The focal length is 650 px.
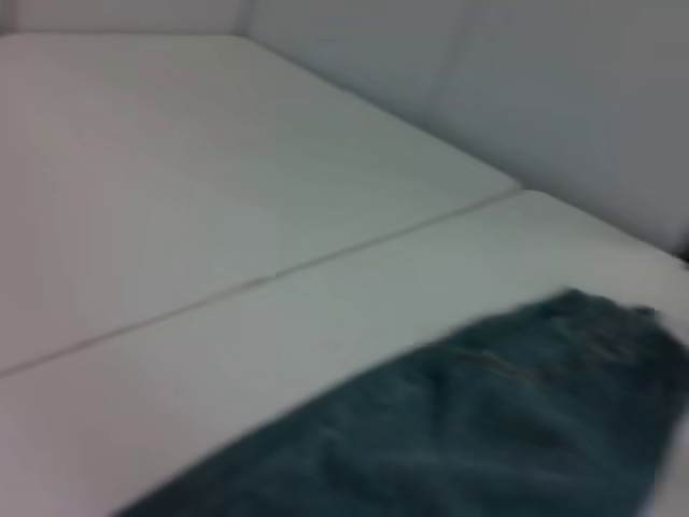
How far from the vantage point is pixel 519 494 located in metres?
0.36

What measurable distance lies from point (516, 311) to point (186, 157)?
1.158 ft

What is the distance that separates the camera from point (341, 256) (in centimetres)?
56.7

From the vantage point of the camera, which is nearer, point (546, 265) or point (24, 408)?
point (24, 408)

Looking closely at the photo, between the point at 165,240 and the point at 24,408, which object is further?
the point at 165,240

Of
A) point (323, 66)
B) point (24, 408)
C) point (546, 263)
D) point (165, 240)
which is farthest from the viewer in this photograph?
point (323, 66)

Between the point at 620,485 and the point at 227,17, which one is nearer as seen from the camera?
the point at 620,485

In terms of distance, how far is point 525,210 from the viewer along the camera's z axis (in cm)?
76.6

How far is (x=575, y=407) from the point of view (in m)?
0.44

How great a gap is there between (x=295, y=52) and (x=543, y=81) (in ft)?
1.34

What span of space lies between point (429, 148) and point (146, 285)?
0.51m

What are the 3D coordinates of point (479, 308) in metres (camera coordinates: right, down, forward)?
(0.119, 0.040, 0.549)

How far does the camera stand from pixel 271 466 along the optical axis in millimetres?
339

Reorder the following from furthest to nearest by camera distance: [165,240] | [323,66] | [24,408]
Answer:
[323,66], [165,240], [24,408]

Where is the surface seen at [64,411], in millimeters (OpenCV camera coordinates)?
(-145, 80, 351)

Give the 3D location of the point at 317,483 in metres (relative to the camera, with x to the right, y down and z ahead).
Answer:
(-0.010, 0.113, 0.337)

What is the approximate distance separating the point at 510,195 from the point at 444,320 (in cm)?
32.7

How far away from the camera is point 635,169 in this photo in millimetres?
785

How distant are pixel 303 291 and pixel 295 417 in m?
0.14

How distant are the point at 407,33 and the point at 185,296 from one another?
1.993ft

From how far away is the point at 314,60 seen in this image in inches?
40.52

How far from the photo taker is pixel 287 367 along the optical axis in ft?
1.39

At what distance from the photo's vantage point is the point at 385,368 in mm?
431
